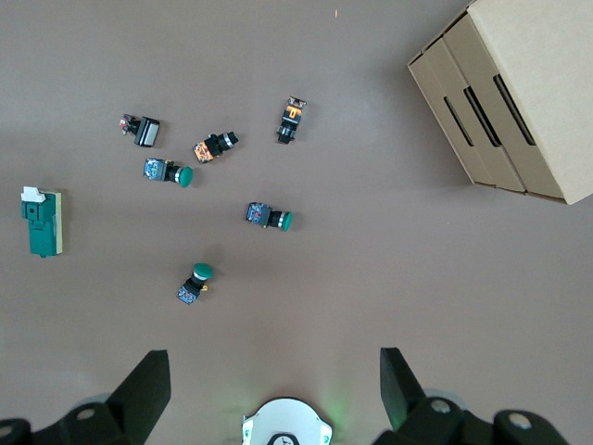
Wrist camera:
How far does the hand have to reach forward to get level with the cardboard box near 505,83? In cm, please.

23.5 centimeters

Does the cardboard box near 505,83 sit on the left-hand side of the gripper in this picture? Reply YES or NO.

NO

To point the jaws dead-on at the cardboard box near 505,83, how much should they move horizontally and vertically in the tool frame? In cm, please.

23.4 centimeters to the right, 18.3 centimeters up

